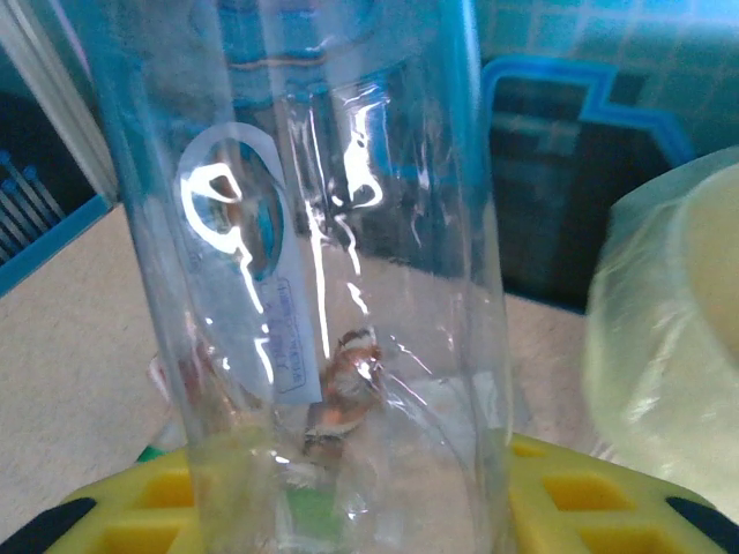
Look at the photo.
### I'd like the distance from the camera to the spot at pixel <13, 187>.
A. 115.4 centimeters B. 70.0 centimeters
B. 70.0 centimeters

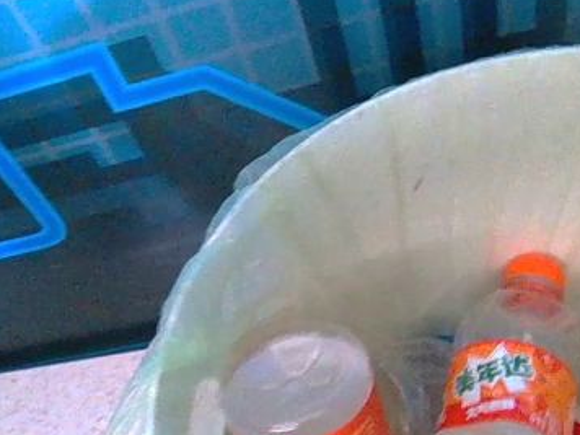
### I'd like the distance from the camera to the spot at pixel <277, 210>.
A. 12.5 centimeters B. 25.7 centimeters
B. 25.7 centimeters

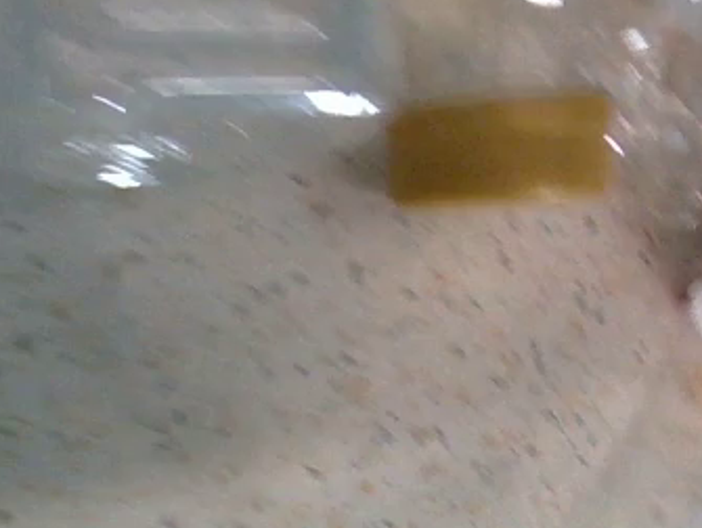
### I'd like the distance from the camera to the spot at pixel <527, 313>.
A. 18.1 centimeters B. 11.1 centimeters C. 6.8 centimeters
A. 18.1 centimeters

